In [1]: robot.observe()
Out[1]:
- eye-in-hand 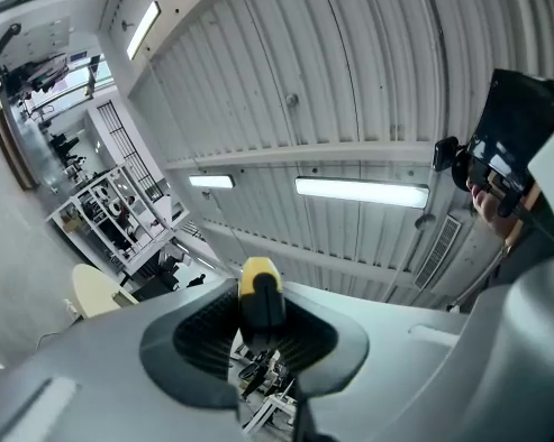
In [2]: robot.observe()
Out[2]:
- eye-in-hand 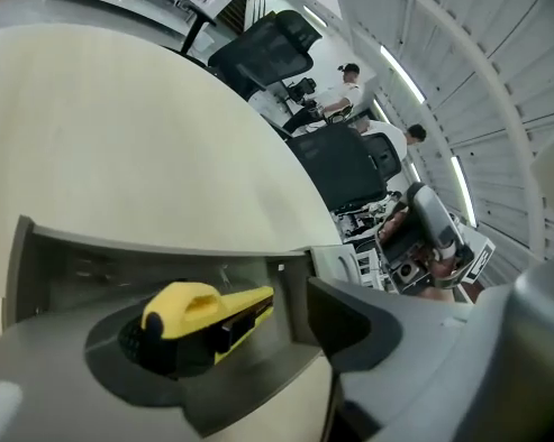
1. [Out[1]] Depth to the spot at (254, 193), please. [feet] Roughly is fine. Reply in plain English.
The spot at (254, 193) appears at a camera distance of 9 feet.
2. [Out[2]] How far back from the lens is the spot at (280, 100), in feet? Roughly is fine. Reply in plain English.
The camera depth at the spot at (280, 100) is 15 feet.
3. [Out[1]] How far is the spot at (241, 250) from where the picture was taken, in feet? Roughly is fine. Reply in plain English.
Relative to the camera, the spot at (241, 250) sits at a depth of 16 feet.
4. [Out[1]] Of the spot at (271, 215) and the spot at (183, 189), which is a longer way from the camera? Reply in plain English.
When the spot at (271, 215) and the spot at (183, 189) are compared by camera distance, the farther is the spot at (183, 189).
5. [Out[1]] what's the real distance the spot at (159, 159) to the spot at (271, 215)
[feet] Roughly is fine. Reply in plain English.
From the spot at (159, 159) to the spot at (271, 215) it is 10 feet.
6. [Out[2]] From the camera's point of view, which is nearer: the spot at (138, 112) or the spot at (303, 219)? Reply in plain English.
For the spot at (138, 112) versus the spot at (303, 219), closer to the camera is the spot at (138, 112).
